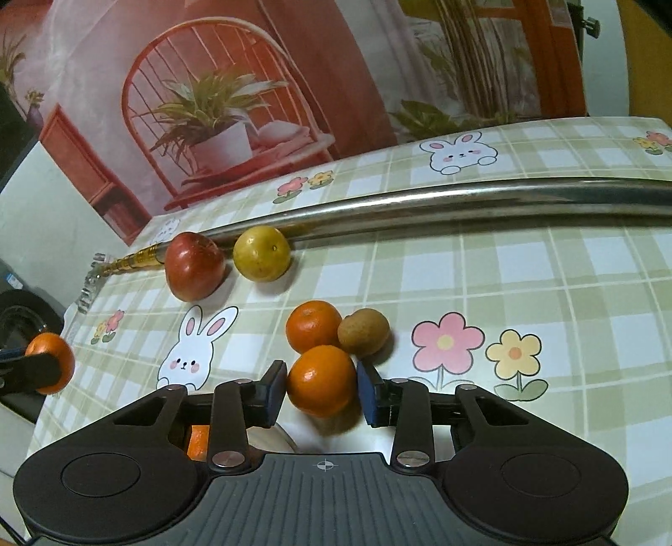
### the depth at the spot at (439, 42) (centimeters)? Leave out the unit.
35.7

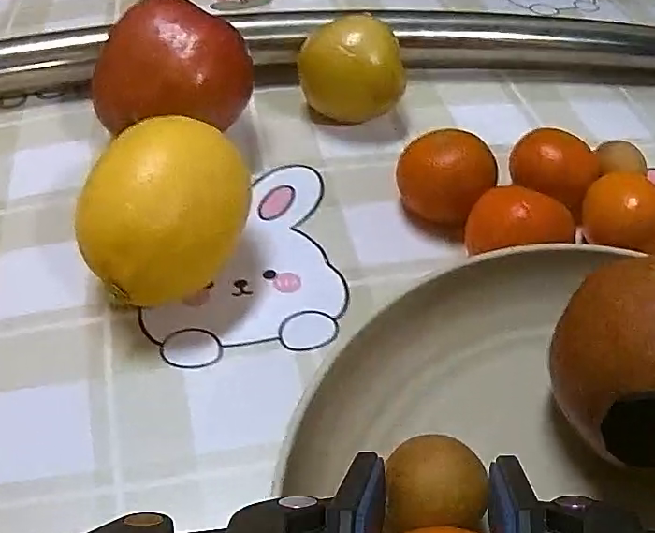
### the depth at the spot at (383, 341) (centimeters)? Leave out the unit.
18.6

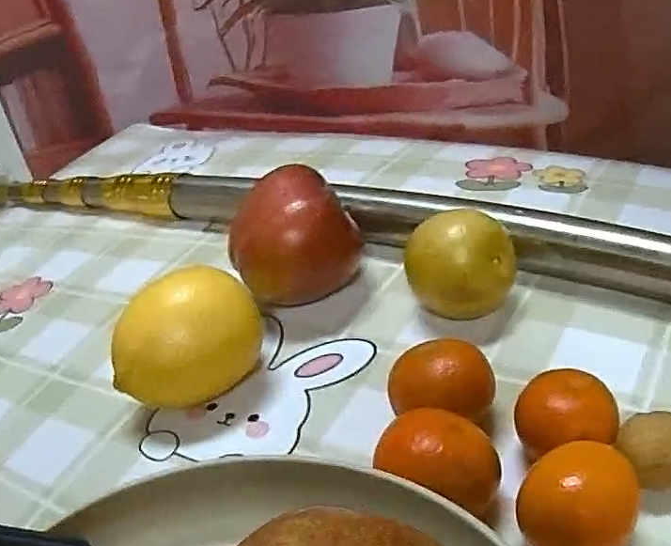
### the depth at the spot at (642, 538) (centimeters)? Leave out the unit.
19.5

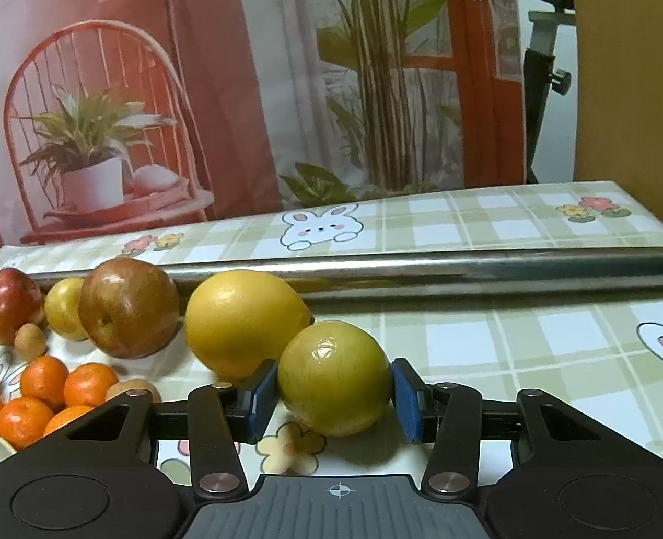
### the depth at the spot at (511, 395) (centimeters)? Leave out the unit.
16.1

